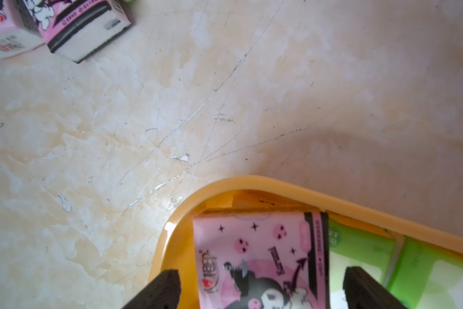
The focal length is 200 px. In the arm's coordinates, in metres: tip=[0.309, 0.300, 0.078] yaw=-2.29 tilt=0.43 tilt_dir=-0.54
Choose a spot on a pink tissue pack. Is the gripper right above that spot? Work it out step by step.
Pink tissue pack: at (262, 262)
Going straight down, the gripper lands at: (260, 278)
Error right in the picture ≈ 0.001 m
Error up in the picture ≈ 0.008 m
Picture right, in the arm's axes = (cos(yaw), sin(yaw)) = (cos(-2.29), sin(-2.29)) = (-0.659, -0.752)
Picture up, in the arm's axes = (-sin(yaw), cos(yaw)) = (0.752, -0.659)
Move = error right × picture right + error up × picture up = 0.001 × (-0.659, -0.752) + 0.008 × (0.752, -0.659) = (0.005, -0.006) m
Target = tip + move = (0.309, 0.300) + (0.005, -0.006) = (0.314, 0.294) m
Distance to move = √(0.005² + (-0.006)²) = 0.008 m
Lined up (within 0.02 m)? 0.008 < 0.02, so yes
